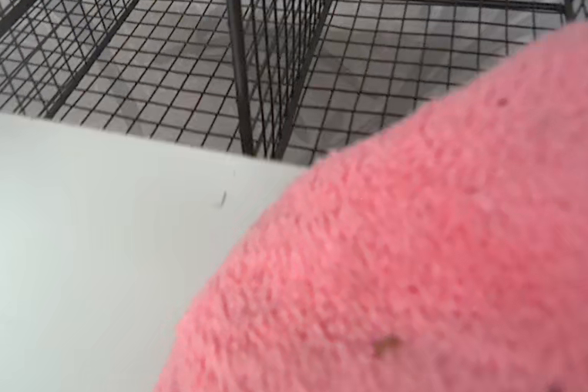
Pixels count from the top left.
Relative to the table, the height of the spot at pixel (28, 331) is 0.000 meters.
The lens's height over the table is 0.123 meters.
